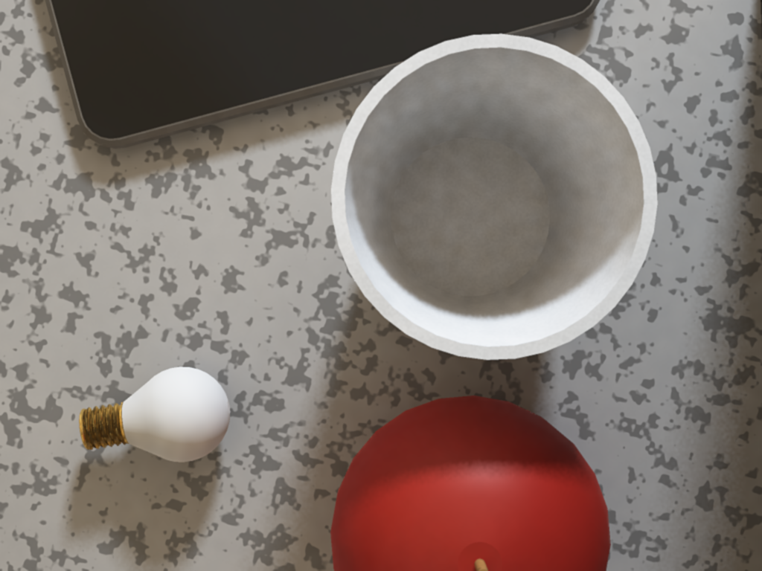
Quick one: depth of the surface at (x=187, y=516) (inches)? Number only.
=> 13.5
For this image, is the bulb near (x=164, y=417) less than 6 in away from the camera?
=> no
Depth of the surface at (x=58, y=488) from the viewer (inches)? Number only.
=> 13.5
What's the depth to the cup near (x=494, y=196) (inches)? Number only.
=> 13.4
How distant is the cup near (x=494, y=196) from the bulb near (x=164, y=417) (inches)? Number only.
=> 4.3
